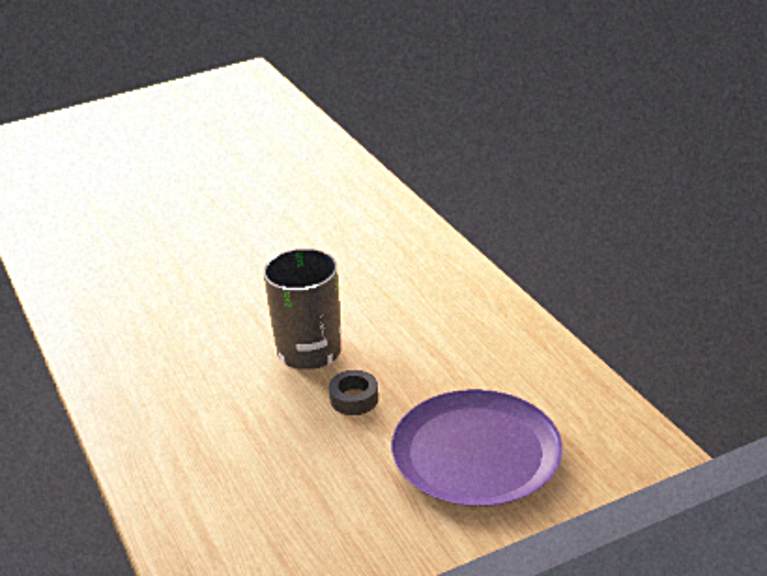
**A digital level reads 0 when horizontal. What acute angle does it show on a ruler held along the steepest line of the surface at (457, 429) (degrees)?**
0°

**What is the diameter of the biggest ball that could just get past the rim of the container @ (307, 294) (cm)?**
7 cm

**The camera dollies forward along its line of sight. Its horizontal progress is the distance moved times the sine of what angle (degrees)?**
55°

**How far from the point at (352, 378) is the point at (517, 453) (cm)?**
19 cm

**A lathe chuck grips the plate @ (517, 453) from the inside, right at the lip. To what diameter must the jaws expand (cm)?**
16 cm

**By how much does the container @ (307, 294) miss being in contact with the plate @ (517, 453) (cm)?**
13 cm

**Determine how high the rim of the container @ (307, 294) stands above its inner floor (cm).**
10 cm

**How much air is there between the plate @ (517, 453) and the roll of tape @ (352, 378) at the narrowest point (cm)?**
4 cm

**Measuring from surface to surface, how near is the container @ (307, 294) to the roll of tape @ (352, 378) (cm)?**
4 cm

